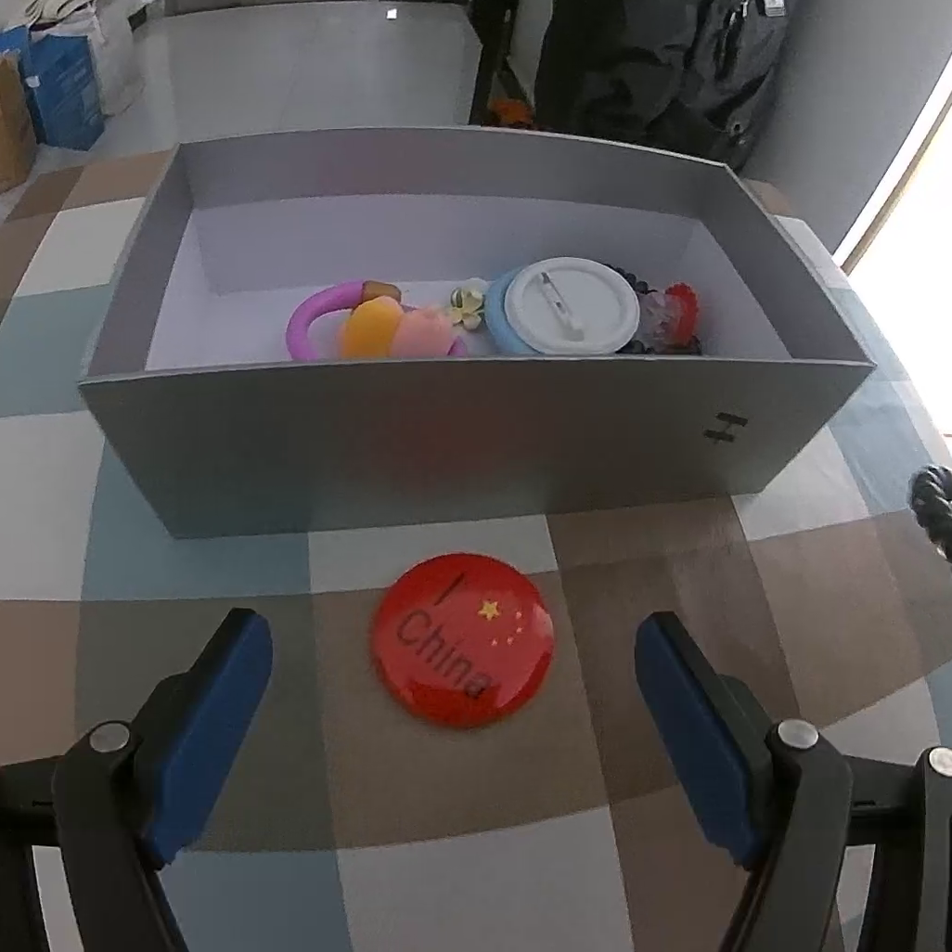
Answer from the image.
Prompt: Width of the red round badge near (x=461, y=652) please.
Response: roughly 1.7 inches

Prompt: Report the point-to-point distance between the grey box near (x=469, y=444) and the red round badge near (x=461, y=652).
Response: roughly 1.8 inches

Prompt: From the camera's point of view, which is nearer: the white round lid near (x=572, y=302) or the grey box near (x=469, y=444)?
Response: the grey box

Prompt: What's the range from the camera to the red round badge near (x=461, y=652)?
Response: roughly 4.9 inches

